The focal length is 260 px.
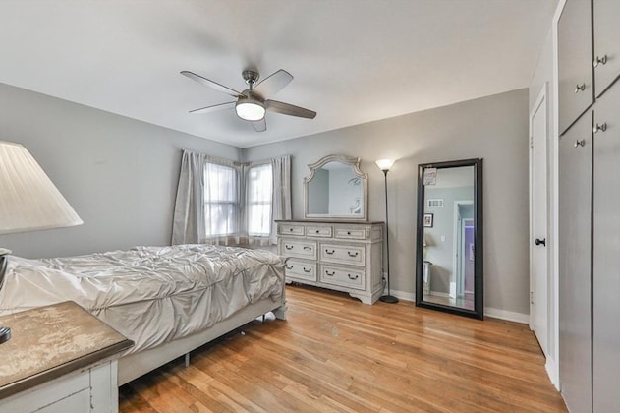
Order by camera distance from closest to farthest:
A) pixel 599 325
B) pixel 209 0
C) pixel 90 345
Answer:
pixel 90 345, pixel 599 325, pixel 209 0

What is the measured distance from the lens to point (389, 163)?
3442 millimetres

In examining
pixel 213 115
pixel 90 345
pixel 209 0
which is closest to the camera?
pixel 90 345

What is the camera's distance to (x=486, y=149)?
2.98 m

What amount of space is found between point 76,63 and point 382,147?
3399 millimetres

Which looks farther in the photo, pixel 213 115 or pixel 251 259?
pixel 213 115

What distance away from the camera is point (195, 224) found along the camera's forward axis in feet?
13.7

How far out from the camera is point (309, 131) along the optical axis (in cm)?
420

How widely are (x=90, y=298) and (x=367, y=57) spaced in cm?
259

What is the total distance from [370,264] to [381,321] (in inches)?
28.2

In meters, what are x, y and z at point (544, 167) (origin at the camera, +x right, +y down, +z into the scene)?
(1.83, -0.30, 2.05)

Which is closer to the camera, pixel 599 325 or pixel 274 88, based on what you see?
pixel 599 325

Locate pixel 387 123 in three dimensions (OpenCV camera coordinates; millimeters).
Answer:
(1079, -1155, 3644)

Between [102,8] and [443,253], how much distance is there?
12.4 feet

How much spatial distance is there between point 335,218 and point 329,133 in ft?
4.45

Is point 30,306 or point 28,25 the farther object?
point 28,25

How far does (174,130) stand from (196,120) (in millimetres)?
604

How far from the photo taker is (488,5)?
5.48 ft

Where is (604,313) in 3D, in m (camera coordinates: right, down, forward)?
(1.21, 0.44, 1.08)

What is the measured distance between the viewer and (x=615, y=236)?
101 centimetres

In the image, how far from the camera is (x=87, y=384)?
713mm

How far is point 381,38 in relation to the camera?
1982mm

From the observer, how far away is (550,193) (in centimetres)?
187
